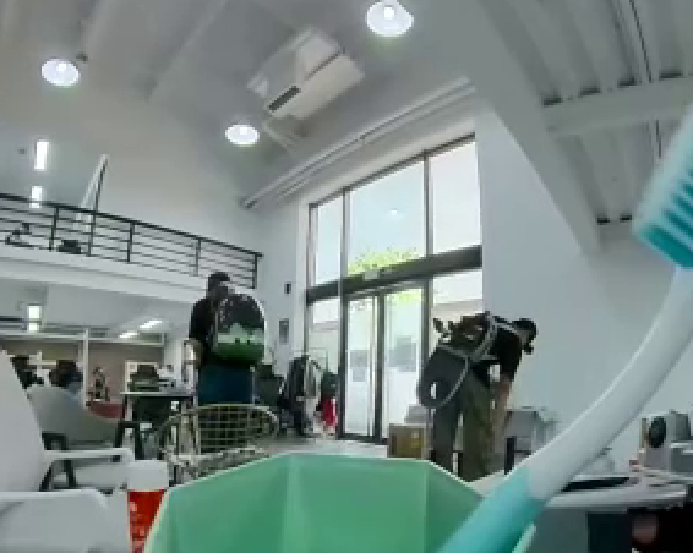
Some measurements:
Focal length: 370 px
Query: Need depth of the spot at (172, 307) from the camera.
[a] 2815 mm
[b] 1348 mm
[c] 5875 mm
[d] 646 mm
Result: [c] 5875 mm
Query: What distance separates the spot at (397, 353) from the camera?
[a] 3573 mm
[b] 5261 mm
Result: [b] 5261 mm
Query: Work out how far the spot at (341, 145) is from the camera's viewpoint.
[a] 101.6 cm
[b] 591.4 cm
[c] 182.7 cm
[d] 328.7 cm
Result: [b] 591.4 cm
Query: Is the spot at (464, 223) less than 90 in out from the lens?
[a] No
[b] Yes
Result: [a] No
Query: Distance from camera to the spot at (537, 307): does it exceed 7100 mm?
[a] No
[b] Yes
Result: [a] No
